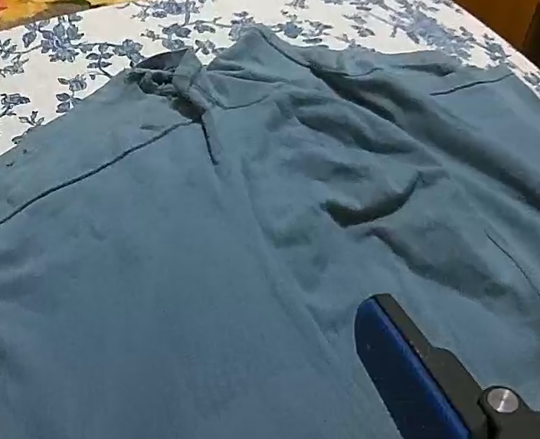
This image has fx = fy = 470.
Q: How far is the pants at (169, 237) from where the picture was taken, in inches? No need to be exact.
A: 8
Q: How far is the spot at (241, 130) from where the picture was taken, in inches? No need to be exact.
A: 10
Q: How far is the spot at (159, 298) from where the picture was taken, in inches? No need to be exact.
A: 8
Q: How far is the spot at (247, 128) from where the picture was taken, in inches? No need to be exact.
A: 10
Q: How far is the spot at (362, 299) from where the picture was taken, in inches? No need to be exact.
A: 8
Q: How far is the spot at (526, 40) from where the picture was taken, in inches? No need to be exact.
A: 50
